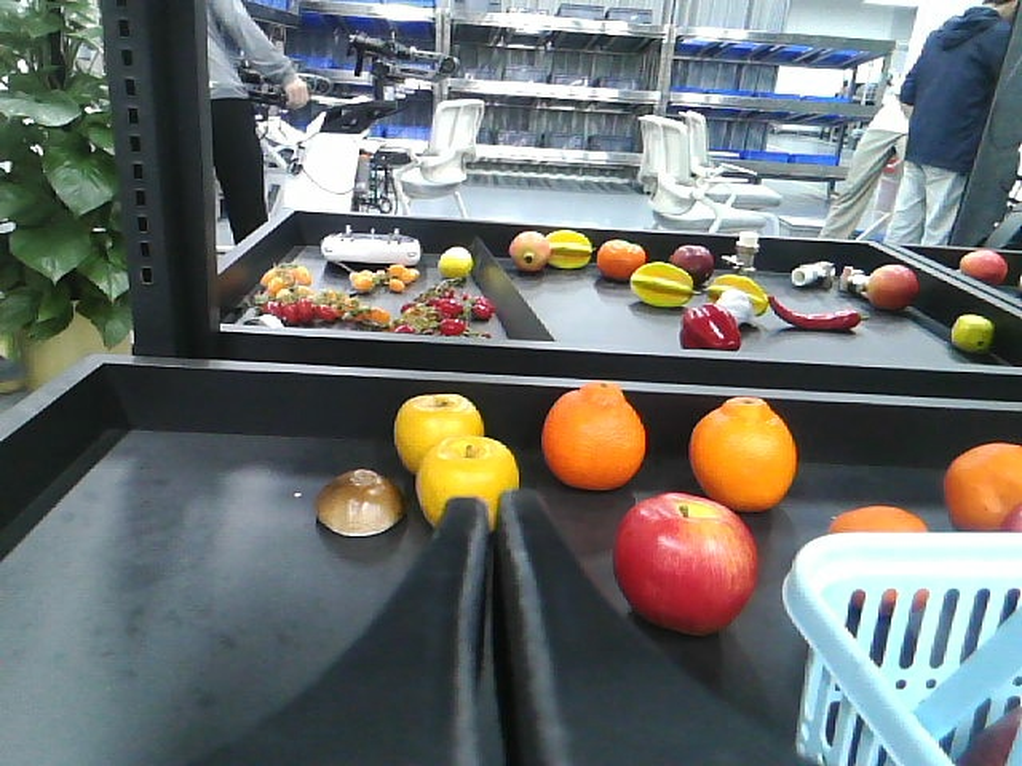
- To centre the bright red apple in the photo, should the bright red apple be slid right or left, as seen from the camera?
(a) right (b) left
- b
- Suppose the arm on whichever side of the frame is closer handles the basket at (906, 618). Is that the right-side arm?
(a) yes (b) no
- a
